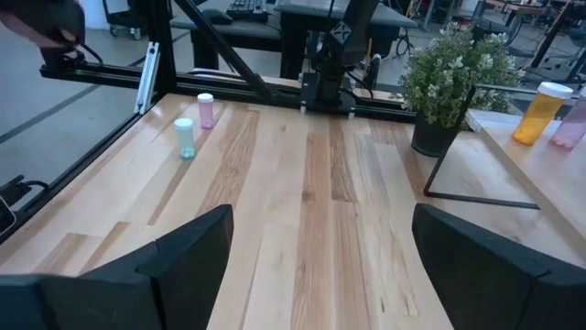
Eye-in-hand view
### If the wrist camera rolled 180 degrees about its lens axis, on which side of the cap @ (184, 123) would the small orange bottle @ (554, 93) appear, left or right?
Left

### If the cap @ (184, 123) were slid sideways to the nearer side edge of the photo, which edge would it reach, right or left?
Left

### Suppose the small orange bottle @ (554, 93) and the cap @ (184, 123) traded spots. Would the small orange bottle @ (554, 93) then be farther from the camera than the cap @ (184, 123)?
Yes

